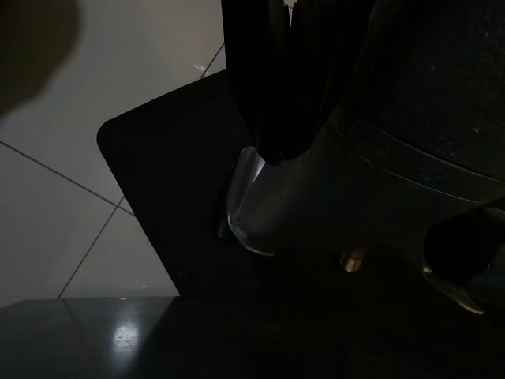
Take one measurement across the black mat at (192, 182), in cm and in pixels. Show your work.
Actual size ≈ 39.6 cm
Edge pixels: (157, 98), (238, 292)
Apparent size = √((238 - 157)² + (292 - 98)²) = 210 px
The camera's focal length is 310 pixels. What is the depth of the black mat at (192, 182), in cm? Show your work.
Distance = focal length × actual size / apparent size = 310 × 39.6 / 210 = 58.5 cm
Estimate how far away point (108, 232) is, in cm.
55.9
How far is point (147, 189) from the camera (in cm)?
57.7
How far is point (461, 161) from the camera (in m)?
0.118
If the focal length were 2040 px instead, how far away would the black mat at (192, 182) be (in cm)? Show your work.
Distance = focal length × actual size / apparent size = 2040 × 39.6 / 210 = 384.7 cm
